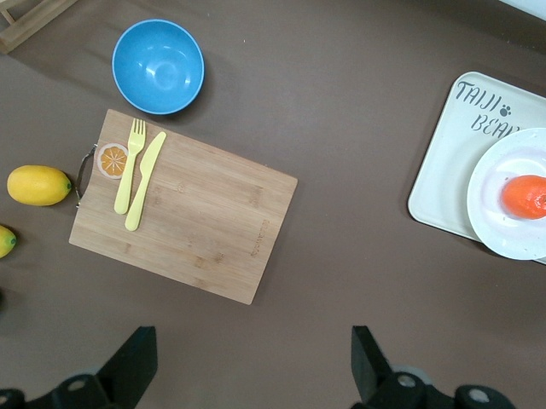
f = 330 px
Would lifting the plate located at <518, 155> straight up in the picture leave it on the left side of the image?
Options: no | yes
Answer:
no
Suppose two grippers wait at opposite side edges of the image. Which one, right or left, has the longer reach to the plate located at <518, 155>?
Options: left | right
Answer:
left
